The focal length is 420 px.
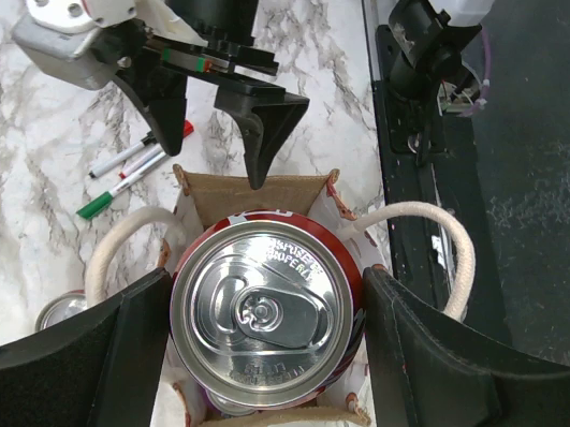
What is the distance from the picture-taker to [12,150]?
1.630 feet

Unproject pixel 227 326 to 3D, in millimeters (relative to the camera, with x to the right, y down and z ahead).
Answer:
(-17, 33, 122)

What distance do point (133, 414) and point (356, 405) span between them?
226mm

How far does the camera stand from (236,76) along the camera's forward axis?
0.754 ft

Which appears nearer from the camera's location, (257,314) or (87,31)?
(257,314)

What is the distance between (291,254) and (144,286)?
0.142 feet

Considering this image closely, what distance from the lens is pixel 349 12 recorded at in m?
0.610

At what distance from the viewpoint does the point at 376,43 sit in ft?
1.931

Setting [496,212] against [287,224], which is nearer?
[287,224]

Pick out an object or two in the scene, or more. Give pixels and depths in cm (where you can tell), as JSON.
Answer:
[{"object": "red can", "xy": [266, 312], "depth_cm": 12.1}, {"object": "purple can", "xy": [61, 314]}, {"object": "canvas bag", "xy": [209, 194], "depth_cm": 37.6}]

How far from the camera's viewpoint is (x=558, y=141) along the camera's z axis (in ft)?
1.840

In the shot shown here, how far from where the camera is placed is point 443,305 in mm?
476

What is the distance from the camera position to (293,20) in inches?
23.44

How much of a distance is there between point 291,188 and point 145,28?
7.53 inches

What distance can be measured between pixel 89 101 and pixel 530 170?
56.9 cm

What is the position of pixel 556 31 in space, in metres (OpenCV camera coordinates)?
(0.405, -0.271, 0.625)

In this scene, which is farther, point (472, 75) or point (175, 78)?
point (472, 75)

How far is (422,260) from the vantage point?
492mm
